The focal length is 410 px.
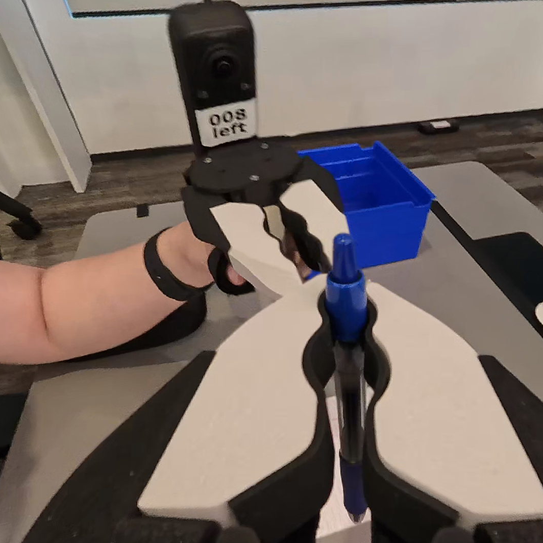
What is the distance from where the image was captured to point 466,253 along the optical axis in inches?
22.84

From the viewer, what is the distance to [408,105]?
2928 millimetres

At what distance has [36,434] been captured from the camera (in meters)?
0.44

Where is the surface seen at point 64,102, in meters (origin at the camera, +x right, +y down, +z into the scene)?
(-1.088, -0.898, 2.673)

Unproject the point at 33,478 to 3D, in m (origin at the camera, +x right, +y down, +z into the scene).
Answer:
(-0.208, 0.191, 0.401)

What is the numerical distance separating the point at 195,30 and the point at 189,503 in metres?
0.24

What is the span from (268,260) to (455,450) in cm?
16.3

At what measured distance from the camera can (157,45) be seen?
2.63 metres

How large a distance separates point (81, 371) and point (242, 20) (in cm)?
40.5

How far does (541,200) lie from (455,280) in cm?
200.4

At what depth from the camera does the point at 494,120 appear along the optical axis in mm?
3109

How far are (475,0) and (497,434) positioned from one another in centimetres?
334.9

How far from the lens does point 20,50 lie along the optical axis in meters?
2.26

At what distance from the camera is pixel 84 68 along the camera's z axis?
2.64 meters

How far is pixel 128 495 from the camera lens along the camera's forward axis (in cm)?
6.5

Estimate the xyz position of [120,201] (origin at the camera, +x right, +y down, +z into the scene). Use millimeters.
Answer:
(-765, -349, 2479)

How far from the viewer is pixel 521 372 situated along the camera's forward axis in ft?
1.31
